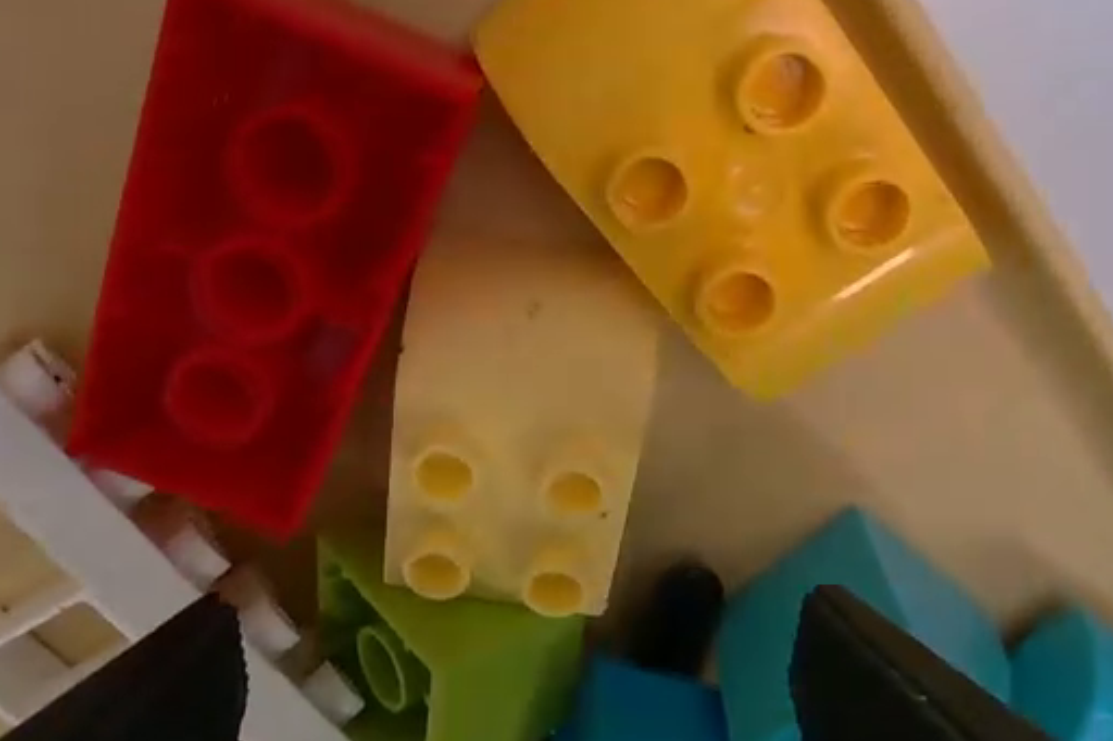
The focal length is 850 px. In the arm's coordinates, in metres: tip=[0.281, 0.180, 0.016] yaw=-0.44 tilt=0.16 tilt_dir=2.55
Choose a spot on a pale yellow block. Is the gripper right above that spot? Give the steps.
Pale yellow block: pixel (522, 348)
Where the gripper would land: (545, 521)
Error right in the image: about -0.003 m
Error up in the image: about 0.024 m
Image right, in the arm's axes = (cos(yaw), sin(yaw)) = (cos(-0.44), sin(-0.44)) = (0.905, -0.426)
Image up, in the arm's axes = (-sin(yaw), cos(yaw)) = (0.426, 0.905)
Move = error right * image right + error up * image up = -0.003 * (0.905, -0.426) + 0.024 * (0.426, 0.905) = (0.008, 0.023) m
Goal = tip + move = (0.281, 0.180) + (0.008, 0.023) = (0.289, 0.203) m
Length of the move = sqrt(0.008^2 + 0.023^2) = 0.024 m
Lined up (within 0.02 m)? 0.024 >= 0.02, so no
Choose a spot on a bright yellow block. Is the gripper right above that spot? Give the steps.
Bright yellow block: pixel (694, 42)
Where the gripper would land: (545, 521)
Error right in the image: about 0.015 m
Error up in the image: about 0.062 m
Image right, in the arm's axes = (cos(yaw), sin(yaw)) = (cos(-0.44), sin(-0.44)) = (0.905, -0.426)
Image up, in the arm's axes = (-sin(yaw), cos(yaw)) = (0.426, 0.905)
Move = error right * image right + error up * image up = 0.015 * (0.905, -0.426) + 0.062 * (0.426, 0.905) = (0.040, 0.050) m
Goal = tip + move = (0.281, 0.180) + (0.040, 0.050) = (0.321, 0.230) m
Length of the move = sqrt(0.040^2 + 0.050^2) = 0.064 m
Lined up (within 0.02 m)? 0.064 >= 0.02, so no
